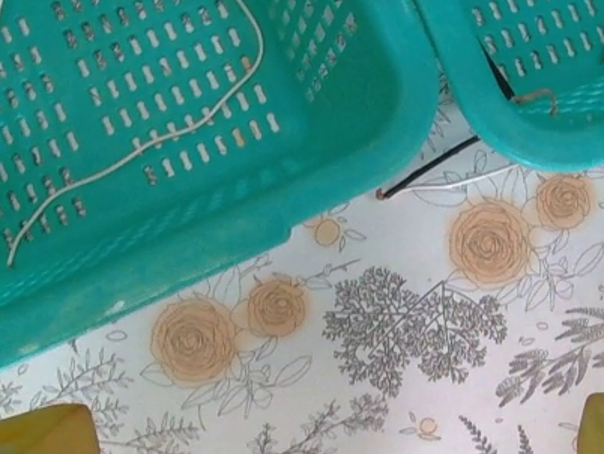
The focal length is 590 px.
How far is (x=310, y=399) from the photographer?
275mm

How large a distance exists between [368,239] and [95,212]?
0.423ft

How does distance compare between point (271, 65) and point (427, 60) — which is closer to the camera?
point (427, 60)

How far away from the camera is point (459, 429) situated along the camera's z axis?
0.896 ft

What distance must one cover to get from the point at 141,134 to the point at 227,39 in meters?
0.061

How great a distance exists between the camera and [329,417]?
27.5 centimetres

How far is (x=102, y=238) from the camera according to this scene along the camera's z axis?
274 millimetres

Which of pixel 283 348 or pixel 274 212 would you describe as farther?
pixel 283 348

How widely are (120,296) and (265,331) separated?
0.369 feet

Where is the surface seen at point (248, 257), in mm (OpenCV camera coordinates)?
(-16, 9, 176)

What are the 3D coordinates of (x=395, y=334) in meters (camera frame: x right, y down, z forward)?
(0.044, 0.051, 0.276)

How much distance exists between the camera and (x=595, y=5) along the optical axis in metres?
0.278

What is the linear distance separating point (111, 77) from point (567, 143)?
0.679 feet

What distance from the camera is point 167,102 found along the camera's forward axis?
11.01 inches

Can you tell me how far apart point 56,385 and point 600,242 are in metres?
0.267

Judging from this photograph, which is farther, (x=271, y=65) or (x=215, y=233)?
(x=271, y=65)

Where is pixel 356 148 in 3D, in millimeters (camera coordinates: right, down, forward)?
(17, -24, 176)

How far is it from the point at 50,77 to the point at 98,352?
0.433ft

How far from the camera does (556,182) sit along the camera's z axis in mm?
277

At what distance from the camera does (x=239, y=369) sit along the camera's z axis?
27.6 cm

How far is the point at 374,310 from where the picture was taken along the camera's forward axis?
27.6 cm
